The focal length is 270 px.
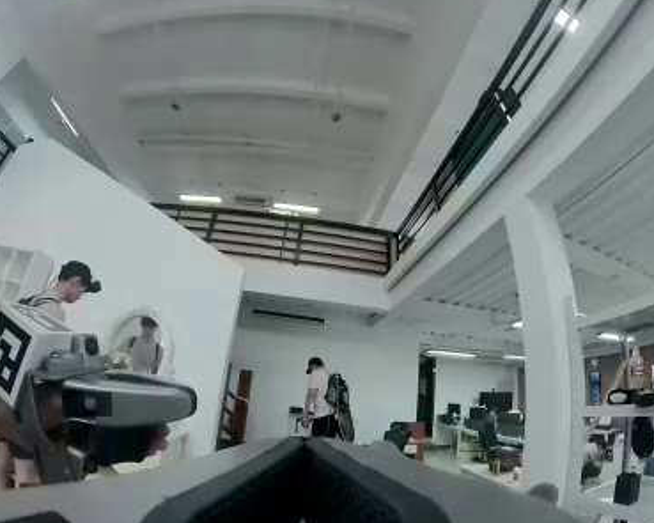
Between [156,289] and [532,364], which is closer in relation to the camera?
[532,364]

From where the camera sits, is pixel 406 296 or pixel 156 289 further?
pixel 406 296

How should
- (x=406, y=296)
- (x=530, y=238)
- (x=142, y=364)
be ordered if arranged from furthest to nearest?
(x=406, y=296) → (x=142, y=364) → (x=530, y=238)

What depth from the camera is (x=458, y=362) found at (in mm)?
5935

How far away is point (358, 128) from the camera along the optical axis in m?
5.117

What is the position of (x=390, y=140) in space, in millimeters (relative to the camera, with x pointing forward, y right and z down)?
(4800, 1158, -2206)

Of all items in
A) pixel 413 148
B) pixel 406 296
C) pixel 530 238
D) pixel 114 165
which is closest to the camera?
pixel 530 238

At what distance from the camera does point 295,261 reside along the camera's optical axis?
383.4cm

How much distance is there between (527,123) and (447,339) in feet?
16.359

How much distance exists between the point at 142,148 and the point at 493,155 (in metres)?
6.926

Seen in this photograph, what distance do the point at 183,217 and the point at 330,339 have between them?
3.119 meters

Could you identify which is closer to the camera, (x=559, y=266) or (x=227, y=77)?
(x=559, y=266)

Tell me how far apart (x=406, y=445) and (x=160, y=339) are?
391.7cm

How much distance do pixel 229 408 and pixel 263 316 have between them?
166.1 cm

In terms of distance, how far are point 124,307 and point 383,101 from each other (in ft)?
16.308

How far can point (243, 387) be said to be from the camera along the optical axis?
2954mm

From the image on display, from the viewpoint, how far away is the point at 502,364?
610.4 cm

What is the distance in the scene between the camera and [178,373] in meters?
1.632

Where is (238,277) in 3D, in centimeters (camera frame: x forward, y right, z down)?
(202.5, -68.7, 11.3)

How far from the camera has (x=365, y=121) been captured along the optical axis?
4.949m

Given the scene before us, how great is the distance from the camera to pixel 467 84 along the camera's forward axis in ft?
11.928

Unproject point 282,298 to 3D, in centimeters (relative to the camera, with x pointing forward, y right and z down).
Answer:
(361.6, -60.5, 50.1)

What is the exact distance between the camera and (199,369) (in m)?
1.679
